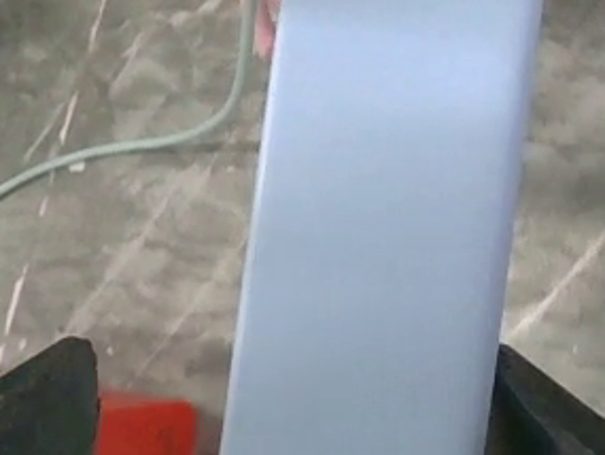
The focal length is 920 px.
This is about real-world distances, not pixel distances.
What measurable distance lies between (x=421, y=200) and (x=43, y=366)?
62mm

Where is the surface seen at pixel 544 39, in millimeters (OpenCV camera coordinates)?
(59, -46, 224)

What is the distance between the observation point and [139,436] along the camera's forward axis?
0.241m

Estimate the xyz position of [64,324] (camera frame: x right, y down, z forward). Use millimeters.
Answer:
(-75, 30, 290)

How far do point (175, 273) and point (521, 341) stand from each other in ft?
0.343

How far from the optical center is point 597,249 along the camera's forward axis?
0.701 feet

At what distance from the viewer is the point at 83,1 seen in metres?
0.299

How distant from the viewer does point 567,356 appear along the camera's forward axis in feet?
0.704

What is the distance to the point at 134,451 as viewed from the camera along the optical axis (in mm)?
240

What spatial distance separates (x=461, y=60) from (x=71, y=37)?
0.229 m

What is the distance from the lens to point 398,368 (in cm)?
9.4

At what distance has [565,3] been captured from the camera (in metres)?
0.223

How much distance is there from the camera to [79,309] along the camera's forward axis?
11.34 inches

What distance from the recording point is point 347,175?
0.313 feet

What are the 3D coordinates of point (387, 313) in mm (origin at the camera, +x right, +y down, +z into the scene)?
(9, 9, 94)

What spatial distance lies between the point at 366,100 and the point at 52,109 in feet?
0.738
